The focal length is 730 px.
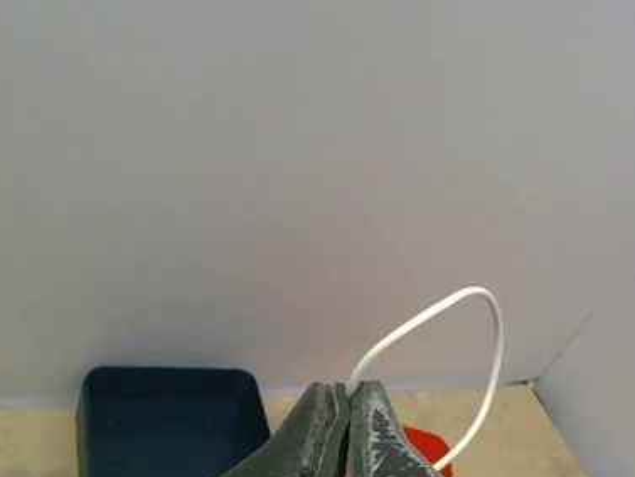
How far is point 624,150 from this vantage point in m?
0.803

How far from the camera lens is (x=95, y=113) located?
0.584 metres

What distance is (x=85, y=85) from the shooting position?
1.856ft

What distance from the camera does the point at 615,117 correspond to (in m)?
0.762

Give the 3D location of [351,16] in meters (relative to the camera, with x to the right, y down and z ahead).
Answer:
(0.028, -0.177, 0.588)

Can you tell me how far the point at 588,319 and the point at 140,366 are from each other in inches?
25.03

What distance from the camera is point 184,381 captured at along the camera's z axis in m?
0.813

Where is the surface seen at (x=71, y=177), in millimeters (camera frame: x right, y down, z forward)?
(-199, -48, 615)

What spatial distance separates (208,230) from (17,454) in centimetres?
28.8

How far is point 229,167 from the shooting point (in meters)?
0.656

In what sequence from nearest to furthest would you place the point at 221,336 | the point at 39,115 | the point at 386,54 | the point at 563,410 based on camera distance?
the point at 39,115, the point at 386,54, the point at 221,336, the point at 563,410

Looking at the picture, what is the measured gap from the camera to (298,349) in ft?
2.813

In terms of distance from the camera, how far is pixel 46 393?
2.535 feet

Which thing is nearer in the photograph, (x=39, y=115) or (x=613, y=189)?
(x=39, y=115)

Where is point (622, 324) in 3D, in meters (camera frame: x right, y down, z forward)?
(0.430, 0.121, 0.979)

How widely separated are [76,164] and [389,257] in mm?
344

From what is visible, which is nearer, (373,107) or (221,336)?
(373,107)

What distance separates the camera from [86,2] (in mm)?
524

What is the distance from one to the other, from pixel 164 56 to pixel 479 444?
2.138 feet

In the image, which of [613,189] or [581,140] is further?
[613,189]

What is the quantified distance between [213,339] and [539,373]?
0.551 meters

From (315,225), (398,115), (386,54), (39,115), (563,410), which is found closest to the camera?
(39,115)

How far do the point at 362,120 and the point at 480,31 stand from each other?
130mm
